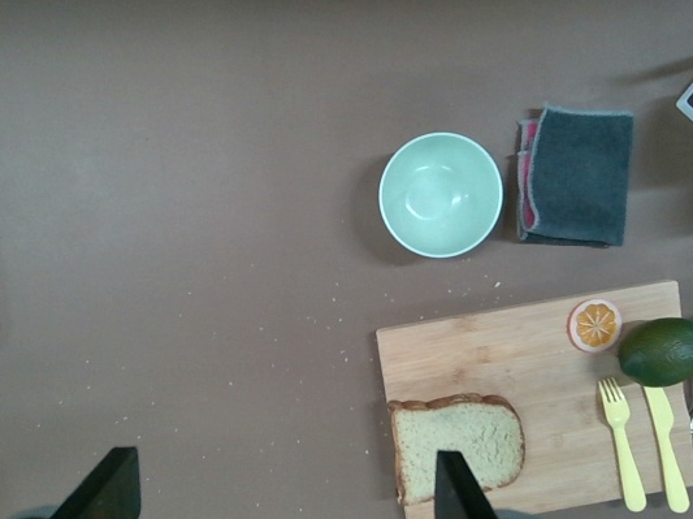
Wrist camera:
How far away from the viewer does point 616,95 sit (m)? I'd say 0.549 metres.
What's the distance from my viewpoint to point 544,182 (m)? Somewhere near 0.527 metres.
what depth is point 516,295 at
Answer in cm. 55.9 centimetres from the camera.
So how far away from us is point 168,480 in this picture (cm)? Roughly 55.7 centimetres from the viewpoint.
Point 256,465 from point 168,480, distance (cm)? It comes to 10.4 centimetres.
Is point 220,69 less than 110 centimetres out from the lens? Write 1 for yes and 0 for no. 1
